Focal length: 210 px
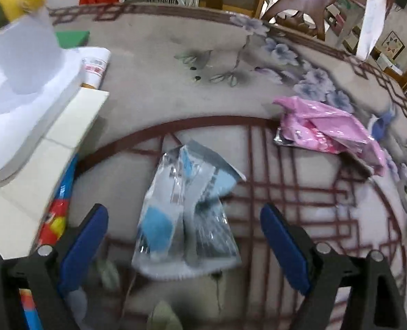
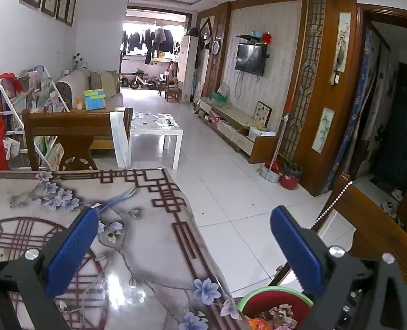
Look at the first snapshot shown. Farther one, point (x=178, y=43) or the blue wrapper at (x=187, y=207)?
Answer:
point (x=178, y=43)
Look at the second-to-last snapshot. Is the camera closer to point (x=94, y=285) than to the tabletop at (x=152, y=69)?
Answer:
yes
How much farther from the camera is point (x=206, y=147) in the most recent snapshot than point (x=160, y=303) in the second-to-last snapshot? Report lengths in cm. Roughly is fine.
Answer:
274
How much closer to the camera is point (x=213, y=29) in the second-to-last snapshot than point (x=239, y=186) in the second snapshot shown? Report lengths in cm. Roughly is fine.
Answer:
187
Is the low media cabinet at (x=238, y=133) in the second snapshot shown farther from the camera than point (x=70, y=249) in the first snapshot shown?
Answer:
yes
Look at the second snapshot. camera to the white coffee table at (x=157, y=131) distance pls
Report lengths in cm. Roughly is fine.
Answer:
194
